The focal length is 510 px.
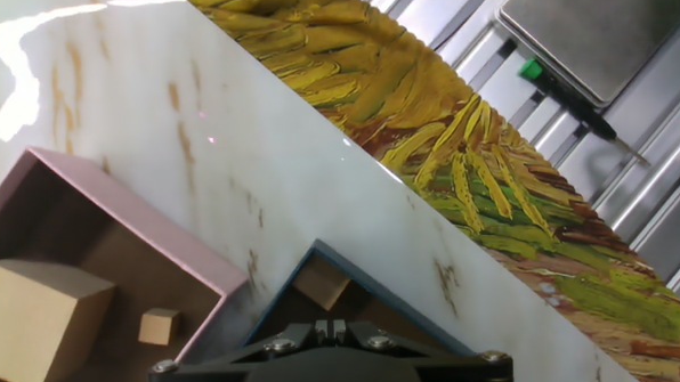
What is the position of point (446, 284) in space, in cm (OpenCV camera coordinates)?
(7.6, 6.7, 36.7)

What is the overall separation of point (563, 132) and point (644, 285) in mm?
122

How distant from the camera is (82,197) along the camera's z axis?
36.4cm

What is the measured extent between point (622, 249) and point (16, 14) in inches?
18.20

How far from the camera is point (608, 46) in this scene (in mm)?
360

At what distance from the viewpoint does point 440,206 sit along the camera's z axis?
368mm

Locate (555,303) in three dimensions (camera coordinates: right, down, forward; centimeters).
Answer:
(15.3, 8.0, 36.7)

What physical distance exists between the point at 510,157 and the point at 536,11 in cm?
10.3

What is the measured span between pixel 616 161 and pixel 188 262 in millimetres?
301

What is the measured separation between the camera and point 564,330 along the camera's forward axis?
0.367 m

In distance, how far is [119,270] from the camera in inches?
14.34

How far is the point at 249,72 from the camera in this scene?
368 mm

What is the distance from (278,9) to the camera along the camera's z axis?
1.192ft

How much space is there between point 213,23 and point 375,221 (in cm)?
18.2

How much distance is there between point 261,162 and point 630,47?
271mm

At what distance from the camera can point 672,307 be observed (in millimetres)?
368

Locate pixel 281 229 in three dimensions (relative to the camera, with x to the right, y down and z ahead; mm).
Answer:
(-42, 28, 367)

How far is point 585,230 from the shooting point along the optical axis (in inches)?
14.53
